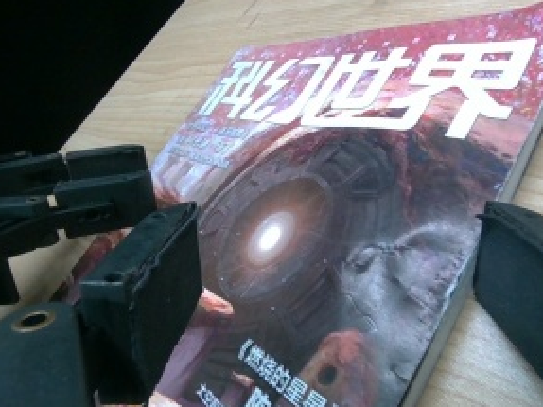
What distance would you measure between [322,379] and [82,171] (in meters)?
0.175

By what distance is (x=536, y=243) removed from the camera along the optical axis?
6.8 centimetres

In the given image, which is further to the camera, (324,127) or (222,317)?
(324,127)

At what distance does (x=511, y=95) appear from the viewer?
11.4cm

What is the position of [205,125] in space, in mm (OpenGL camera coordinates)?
(-35, 42, -224)

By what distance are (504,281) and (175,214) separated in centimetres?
7.1

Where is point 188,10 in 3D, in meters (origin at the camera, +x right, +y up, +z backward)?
(-0.080, 0.188, -0.405)

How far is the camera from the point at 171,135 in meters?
0.267

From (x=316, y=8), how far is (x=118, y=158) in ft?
0.469

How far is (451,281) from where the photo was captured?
0.099 meters

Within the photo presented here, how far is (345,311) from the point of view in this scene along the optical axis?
11.1 centimetres

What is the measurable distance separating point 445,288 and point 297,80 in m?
0.126

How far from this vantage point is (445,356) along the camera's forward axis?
0.097m

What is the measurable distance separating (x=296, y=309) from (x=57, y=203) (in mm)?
115

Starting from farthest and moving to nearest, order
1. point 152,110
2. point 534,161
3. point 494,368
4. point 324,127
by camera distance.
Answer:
point 152,110, point 324,127, point 534,161, point 494,368

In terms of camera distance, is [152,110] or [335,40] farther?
[152,110]

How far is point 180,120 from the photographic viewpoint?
0.270 metres

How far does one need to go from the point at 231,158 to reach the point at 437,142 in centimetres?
9.7

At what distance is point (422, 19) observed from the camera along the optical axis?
17.6 cm

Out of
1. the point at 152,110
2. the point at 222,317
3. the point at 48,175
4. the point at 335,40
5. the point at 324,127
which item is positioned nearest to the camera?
the point at 222,317

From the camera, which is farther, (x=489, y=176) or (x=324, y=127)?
(x=324, y=127)

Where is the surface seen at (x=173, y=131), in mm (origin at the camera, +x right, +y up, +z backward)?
(-62, 46, -267)

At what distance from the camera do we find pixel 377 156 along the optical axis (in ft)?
0.435
